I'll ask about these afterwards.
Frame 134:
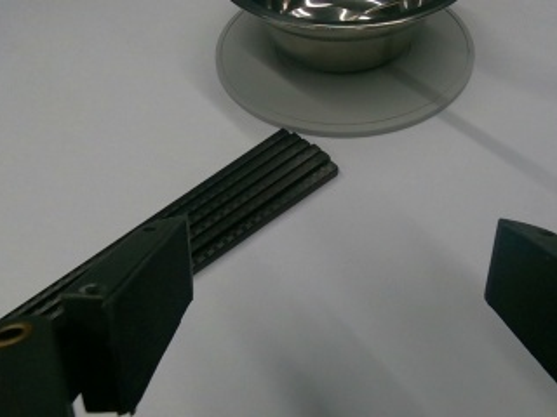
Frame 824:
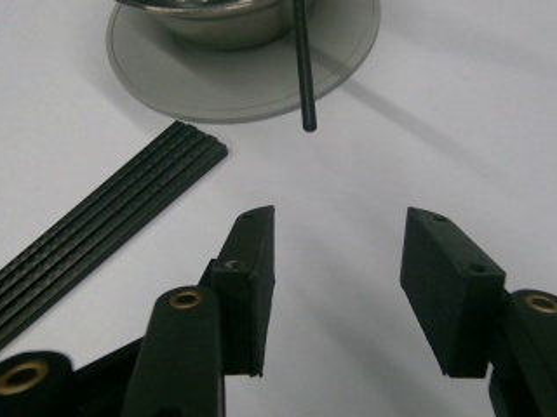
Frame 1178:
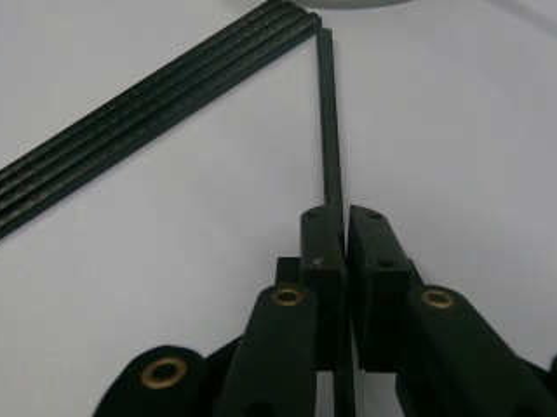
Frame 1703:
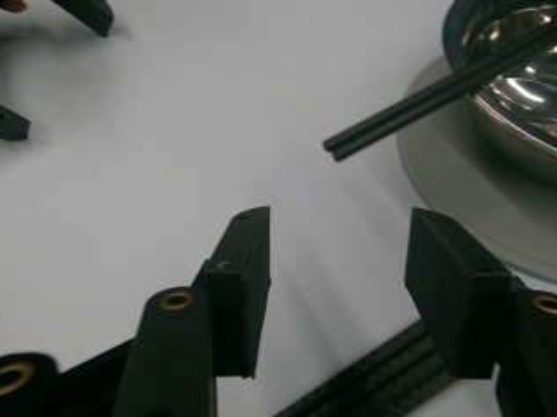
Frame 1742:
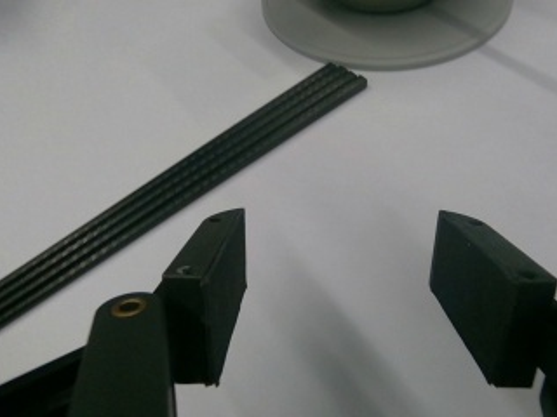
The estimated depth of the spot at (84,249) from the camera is 17.1 cm.
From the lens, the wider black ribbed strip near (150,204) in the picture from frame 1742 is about 17.9 cm away.
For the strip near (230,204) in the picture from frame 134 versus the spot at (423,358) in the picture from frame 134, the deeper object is the strip near (230,204) in the picture from frame 134.
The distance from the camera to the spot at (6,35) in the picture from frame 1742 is 27.6 cm.
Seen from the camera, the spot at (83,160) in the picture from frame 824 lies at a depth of 19.4 cm.
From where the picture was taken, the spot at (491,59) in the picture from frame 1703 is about 13.8 cm away.
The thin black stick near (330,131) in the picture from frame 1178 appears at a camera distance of 13.4 cm.
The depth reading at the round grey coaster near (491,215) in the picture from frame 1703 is 16.1 cm.
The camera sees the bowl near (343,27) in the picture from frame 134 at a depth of 16.7 cm.
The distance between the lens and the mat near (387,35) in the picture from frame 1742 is 21.6 cm.
